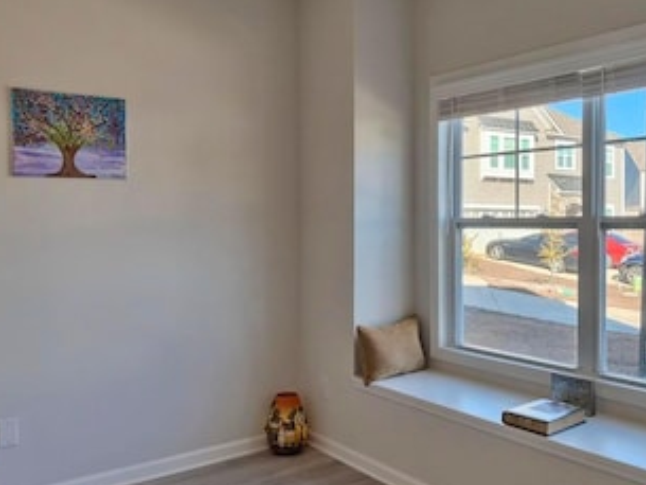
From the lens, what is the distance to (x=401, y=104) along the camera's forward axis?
3.68 meters

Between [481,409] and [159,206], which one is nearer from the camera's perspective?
[481,409]

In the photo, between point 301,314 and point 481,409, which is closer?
point 481,409

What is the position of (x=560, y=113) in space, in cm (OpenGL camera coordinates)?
(114, 61, -300)

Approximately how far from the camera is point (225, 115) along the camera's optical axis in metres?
3.65

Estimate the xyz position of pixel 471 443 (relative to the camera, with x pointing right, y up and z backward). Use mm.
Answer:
(672, -906, -2789)

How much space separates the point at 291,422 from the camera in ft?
12.0

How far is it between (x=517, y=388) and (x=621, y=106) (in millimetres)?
1415

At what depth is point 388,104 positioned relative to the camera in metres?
3.62

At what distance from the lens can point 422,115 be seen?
3.67 m

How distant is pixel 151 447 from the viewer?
3405 millimetres

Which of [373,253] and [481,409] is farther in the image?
[373,253]

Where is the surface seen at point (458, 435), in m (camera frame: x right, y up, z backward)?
(0.63, -0.89, -2.86)

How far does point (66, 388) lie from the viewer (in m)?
3.18

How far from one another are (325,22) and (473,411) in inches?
90.3

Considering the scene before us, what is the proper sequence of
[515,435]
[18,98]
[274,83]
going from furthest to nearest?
[274,83], [18,98], [515,435]

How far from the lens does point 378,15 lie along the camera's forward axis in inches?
141

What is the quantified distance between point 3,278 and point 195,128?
120 cm

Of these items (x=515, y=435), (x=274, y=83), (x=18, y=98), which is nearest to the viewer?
(x=515, y=435)

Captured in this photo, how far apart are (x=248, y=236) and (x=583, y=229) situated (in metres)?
1.84

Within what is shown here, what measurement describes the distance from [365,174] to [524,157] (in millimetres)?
853

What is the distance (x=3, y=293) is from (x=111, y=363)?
60 centimetres

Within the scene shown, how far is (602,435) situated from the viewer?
7.98 ft
